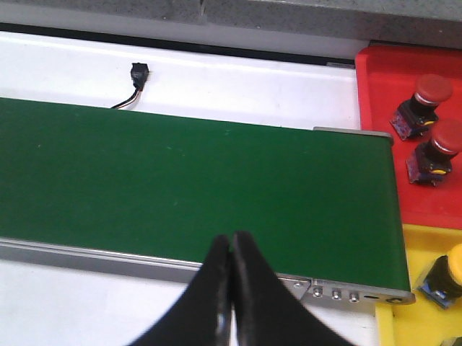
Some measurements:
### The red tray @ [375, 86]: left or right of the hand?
Right.

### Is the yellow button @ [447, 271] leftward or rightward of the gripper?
Right.

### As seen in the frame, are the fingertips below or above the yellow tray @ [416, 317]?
Above.

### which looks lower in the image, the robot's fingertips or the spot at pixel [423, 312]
The spot at pixel [423, 312].

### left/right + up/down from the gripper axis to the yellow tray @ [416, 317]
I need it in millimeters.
Right: 168 millimeters, down: 175 millimeters.

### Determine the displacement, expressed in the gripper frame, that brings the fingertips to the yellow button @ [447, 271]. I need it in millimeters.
Right: 178 millimeters, down: 117 millimeters, forward: 152 millimeters.

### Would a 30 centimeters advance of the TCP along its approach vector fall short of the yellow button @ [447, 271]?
No.

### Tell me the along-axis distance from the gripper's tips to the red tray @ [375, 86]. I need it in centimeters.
38.9 centimeters.

